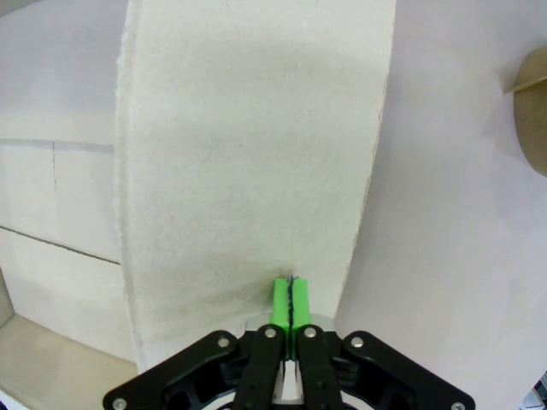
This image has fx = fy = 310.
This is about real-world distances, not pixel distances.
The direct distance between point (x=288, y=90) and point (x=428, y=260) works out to 171 millimeters.
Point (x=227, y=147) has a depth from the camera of 113 millimeters.
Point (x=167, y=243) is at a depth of 120 millimeters.
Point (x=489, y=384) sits 255 millimeters from the camera.
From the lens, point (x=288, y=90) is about 111 millimeters away.
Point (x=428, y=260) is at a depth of 209 millimeters.
